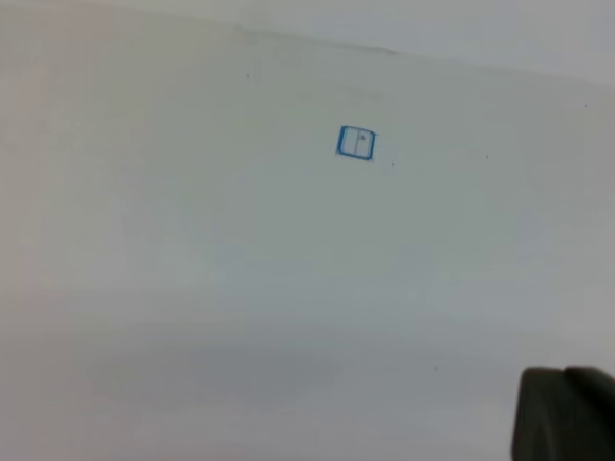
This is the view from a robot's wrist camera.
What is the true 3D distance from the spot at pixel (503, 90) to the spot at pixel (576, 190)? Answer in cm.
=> Roughly 13.3 centimeters.
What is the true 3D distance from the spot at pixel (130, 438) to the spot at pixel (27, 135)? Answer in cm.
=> Roughly 21.7 centimeters.
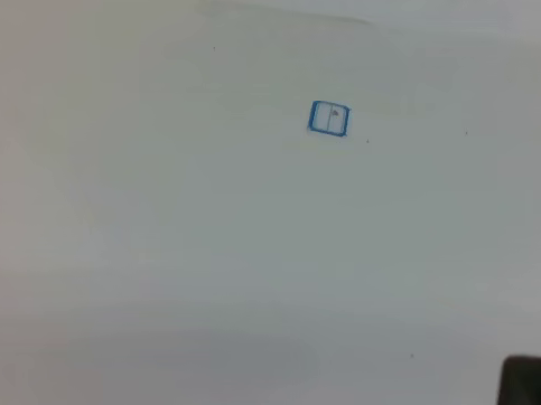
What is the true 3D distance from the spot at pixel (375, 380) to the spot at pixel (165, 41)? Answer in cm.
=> Roughly 29.8 centimeters.
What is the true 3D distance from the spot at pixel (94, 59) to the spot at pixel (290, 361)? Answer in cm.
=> Roughly 25.9 centimeters.
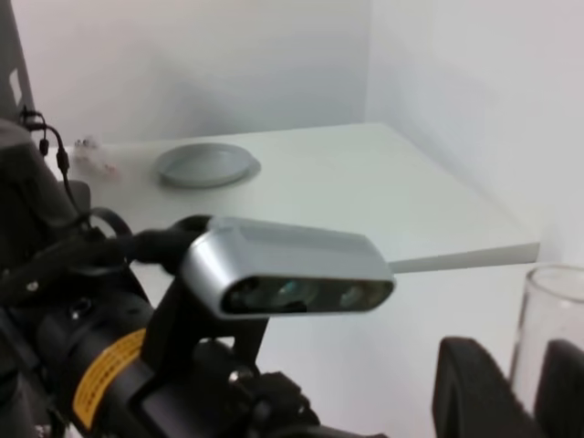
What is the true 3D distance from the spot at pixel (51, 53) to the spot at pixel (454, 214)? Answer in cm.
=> Roughly 87.5 centimeters.
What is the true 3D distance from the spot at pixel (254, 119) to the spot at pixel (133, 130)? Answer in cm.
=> Roughly 27.6 centimeters.
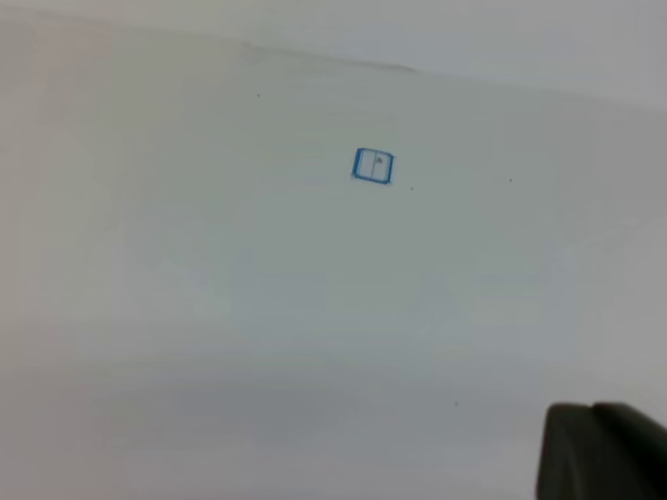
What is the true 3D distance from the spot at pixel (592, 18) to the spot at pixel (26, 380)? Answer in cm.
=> Roughly 52.2 centimeters.
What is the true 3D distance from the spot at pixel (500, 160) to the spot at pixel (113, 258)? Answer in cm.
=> Roughly 29.4 centimeters.
